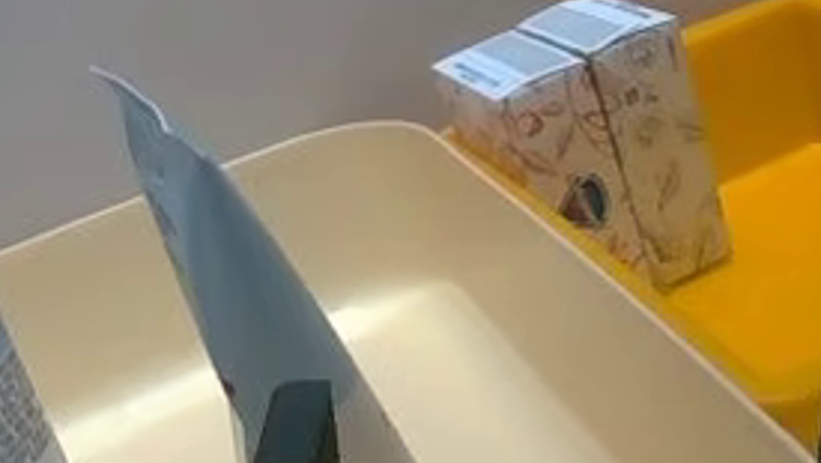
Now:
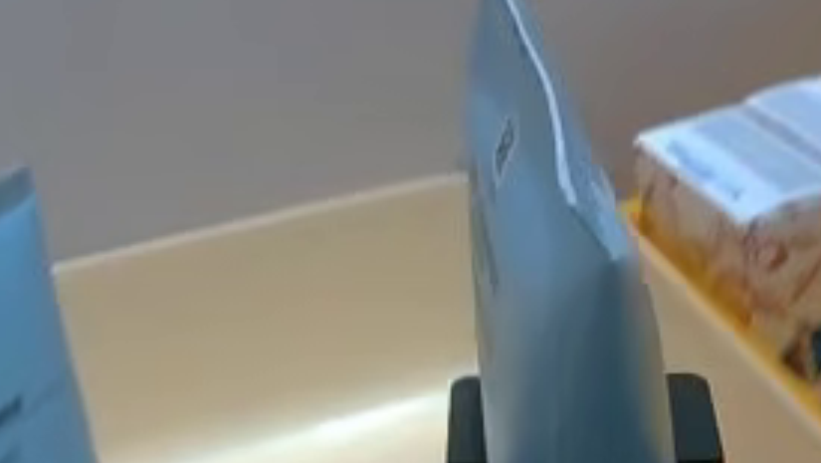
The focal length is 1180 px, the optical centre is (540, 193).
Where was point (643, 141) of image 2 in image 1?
[438, 66]
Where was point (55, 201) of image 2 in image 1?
out of view
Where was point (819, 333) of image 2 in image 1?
[589, 184]
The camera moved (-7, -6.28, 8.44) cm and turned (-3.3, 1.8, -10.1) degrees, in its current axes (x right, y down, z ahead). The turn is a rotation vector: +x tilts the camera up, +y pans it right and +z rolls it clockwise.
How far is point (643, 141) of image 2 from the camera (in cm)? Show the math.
Match in image 1: (438, 66)
Lens distortion: small
Corrected for the turn = (438, 66) rotated by (3.3, -1.8, 10.1) degrees = (430, -23)
Shift in x = 430 - 643 = -213 px
Pixels from centre = 430 - 540 = -110 px
Depth = (focal length * move right - pixels from centre * move ahead) / shift = (1180 * (-7) - (-110) * 8.44) / (-213) = (-8260 - (-928.4)) / (-213) = -7331.6 / (-213) = 34.4 cm
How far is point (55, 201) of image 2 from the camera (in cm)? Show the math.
Match in image 1: out of view, so can't triangulate
Depth by eye ~ 35.2 cm
